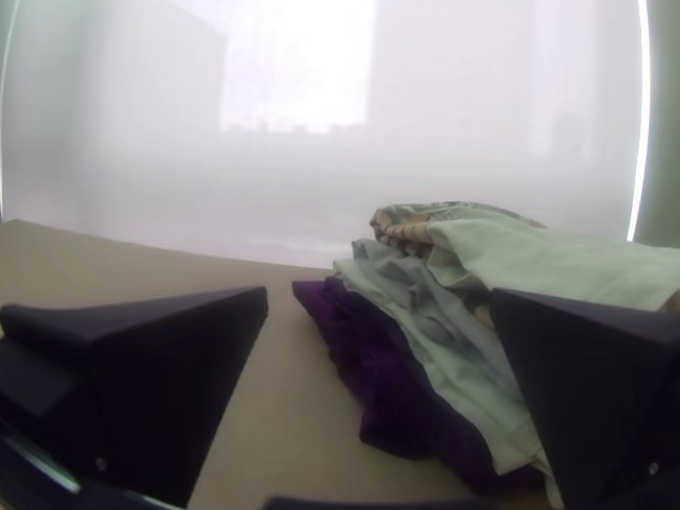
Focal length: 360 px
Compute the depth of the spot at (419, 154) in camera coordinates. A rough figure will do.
62 cm

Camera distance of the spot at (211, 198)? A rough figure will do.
70 cm

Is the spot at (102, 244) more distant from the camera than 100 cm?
no

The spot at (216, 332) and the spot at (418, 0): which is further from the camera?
the spot at (418, 0)

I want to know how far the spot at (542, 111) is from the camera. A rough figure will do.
57 cm

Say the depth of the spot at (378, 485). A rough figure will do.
20 cm

